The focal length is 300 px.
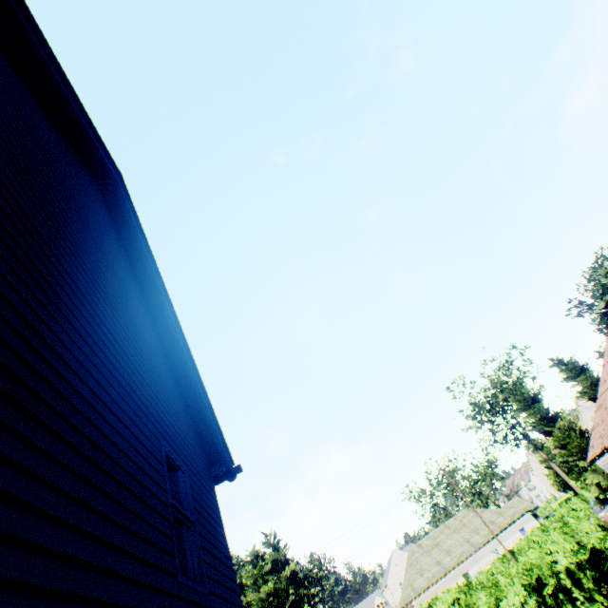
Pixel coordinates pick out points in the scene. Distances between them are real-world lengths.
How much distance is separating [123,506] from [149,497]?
0.64 metres

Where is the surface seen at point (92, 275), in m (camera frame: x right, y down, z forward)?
(-2.69, -0.36, 3.87)

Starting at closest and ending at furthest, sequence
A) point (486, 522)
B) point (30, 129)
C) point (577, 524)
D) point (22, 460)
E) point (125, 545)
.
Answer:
point (22, 460) → point (125, 545) → point (30, 129) → point (577, 524) → point (486, 522)

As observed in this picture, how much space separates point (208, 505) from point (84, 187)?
5.83 meters

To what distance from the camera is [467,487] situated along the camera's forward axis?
211 ft

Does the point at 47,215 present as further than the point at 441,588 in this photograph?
No

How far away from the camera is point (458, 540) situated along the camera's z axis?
42.0 metres

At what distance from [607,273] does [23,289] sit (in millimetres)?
37119

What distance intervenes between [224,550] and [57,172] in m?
6.38

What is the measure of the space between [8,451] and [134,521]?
1.48m

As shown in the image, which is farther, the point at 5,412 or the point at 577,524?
the point at 577,524

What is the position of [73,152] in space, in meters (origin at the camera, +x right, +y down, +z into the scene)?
(-4.03, -2.65, 5.32)

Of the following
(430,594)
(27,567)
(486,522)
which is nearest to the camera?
(27,567)

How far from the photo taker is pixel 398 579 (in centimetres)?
6900

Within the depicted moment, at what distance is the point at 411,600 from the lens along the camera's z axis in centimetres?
3625

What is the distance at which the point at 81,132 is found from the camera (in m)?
5.21

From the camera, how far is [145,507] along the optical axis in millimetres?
2887

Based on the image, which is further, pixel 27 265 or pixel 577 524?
pixel 577 524

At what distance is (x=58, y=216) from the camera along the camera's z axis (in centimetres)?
350

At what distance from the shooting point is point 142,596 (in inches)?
90.0

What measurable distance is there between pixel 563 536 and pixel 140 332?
28441 mm

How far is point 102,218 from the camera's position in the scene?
556 cm

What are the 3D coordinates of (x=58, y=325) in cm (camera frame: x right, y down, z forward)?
(-207, 18, 257)
